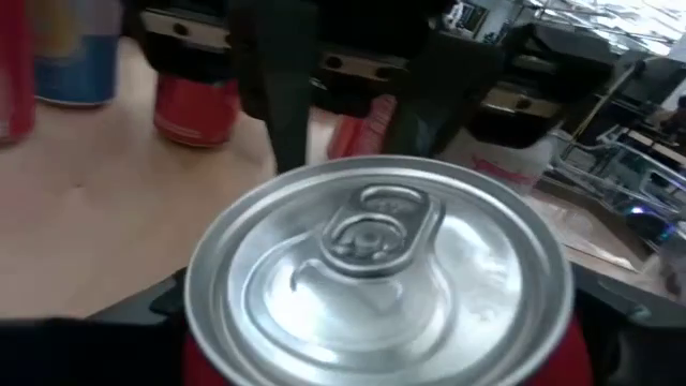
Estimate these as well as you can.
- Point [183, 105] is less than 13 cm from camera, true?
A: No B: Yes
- A: No
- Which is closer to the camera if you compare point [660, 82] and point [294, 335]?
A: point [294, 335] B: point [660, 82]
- A: point [294, 335]
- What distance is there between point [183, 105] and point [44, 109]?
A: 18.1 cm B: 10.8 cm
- B: 10.8 cm
